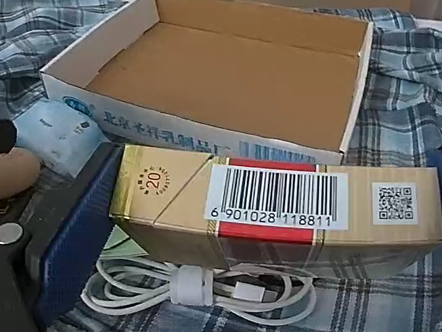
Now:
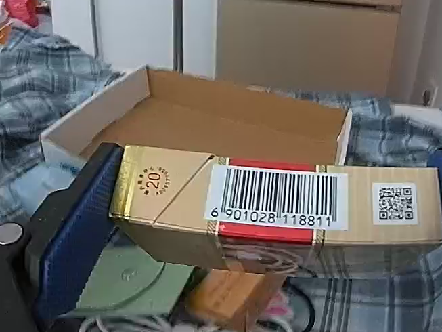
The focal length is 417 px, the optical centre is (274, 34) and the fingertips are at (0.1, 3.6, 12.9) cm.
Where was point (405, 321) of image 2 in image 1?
[436, 256]
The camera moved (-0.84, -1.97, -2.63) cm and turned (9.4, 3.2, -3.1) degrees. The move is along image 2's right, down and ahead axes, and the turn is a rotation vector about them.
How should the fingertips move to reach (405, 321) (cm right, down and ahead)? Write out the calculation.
Match in image 1: (436, 256)
Lens distortion: too large to triangulate
Depth ≈ 21.4 cm
Right of the camera ≈ 8.5 cm
Down from the camera ≈ 18.6 cm
Offset = (right, down, depth) - fingertips = (8.5, 18.6, 21.4) - (0.1, 3.6, 12.9) = (8.4, 15.0, 8.5) cm
Between the fingers? no
